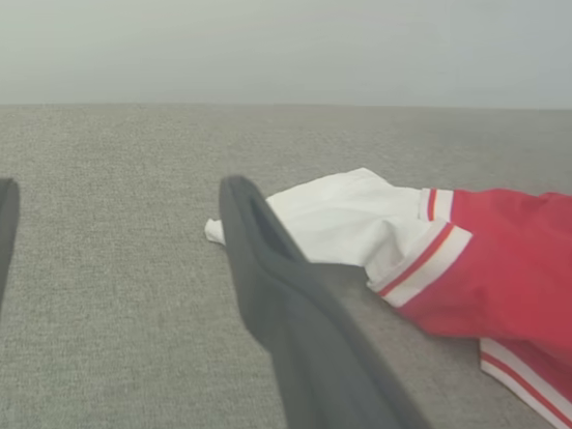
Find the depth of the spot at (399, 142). About 0.457 meters
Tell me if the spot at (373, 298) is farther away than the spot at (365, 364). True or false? True
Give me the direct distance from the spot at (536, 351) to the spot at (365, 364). About 0.236 meters
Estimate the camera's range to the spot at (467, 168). About 0.440 meters
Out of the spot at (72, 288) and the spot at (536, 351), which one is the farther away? The spot at (536, 351)
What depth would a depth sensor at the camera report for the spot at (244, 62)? About 0.643 meters
